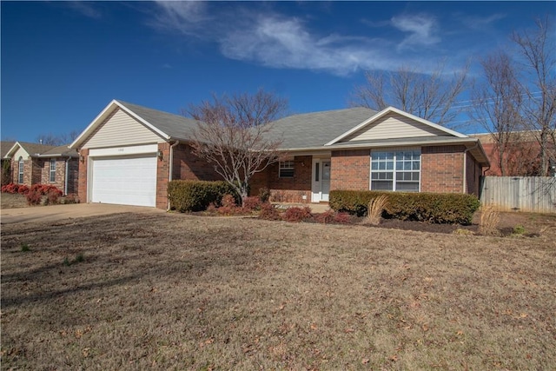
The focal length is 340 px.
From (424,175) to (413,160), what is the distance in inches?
28.1

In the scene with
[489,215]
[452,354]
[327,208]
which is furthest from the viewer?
[327,208]

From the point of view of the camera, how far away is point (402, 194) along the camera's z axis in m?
11.5

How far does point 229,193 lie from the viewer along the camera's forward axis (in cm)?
1528

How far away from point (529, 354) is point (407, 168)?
10847 mm

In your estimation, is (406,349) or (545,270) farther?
(545,270)

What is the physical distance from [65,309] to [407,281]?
14.8 feet

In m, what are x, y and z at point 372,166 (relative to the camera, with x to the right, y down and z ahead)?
(3.89, -0.79, 13.99)

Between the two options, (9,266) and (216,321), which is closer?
(216,321)

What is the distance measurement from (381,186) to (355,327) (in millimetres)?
10882

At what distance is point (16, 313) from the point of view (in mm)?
3854

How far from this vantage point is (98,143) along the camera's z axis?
17.7 meters

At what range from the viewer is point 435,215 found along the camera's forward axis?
35.5ft

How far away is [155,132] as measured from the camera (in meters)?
15.1

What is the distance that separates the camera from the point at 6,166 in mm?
29000

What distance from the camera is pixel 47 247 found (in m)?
7.11

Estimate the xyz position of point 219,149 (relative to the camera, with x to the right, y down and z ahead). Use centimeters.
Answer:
(-244, -148, 1411)

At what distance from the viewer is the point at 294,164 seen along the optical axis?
18.6 m

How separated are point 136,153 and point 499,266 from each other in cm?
1500

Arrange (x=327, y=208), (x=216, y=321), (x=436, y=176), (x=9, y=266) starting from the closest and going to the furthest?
1. (x=216, y=321)
2. (x=9, y=266)
3. (x=436, y=176)
4. (x=327, y=208)

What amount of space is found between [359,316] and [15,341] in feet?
11.4

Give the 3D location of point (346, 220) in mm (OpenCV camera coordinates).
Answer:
(2218, 1130, 11016)

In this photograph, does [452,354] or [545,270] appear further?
[545,270]
